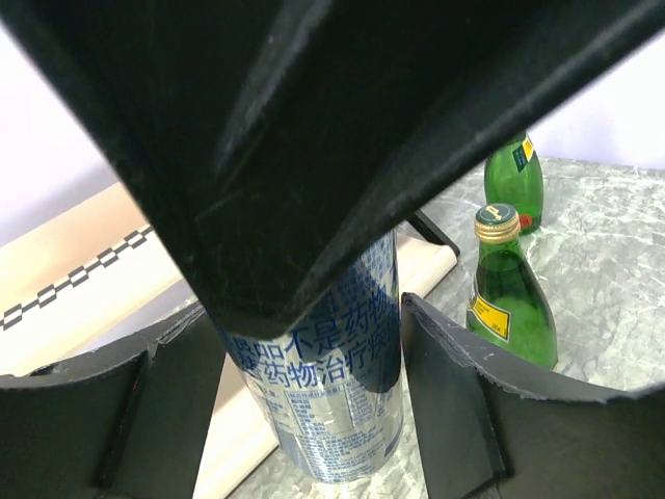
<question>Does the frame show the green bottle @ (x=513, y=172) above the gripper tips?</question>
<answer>yes</answer>
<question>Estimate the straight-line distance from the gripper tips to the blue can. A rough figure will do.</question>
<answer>roughly 49 mm</answer>
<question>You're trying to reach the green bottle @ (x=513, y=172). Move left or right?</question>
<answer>right</answer>
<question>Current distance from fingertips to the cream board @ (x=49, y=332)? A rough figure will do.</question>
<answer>roughly 202 mm</answer>
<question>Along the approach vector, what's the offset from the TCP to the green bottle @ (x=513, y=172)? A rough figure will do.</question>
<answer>roughly 295 mm</answer>
